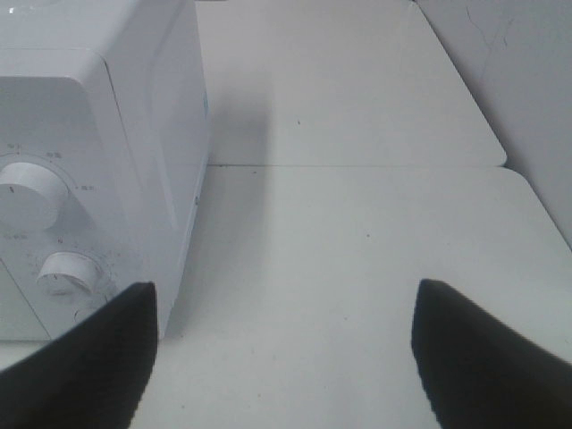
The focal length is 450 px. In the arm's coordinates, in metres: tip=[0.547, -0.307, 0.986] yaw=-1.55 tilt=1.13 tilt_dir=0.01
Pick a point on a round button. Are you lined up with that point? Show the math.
Round button: pixel (32, 191)
Spot straight below the gripper: below the image
Gap right in the image ~ -0.131 m
Gap up in the image ~ 0.109 m
Image right, in the arm's axes = (cos(yaw), sin(yaw)) = (cos(-1.55), sin(-1.55)) = (0.021, -1.000)
Image up, in the arm's axes = (-sin(yaw), cos(yaw)) = (1.000, 0.021)
Move = gap right * image right + gap up * image up = -0.131 * (0.021, -1.000) + 0.109 * (1.000, 0.021) = (0.106, 0.133) m
Goal = tip + move = (0.547, -0.307) + (0.106, 0.133) = (0.653, -0.174) m
Length of the move = sqrt(0.106**2 + 0.133**2) = 0.170 m
Lined up (within 0.02 m)? 0.170 >= 0.02, so no
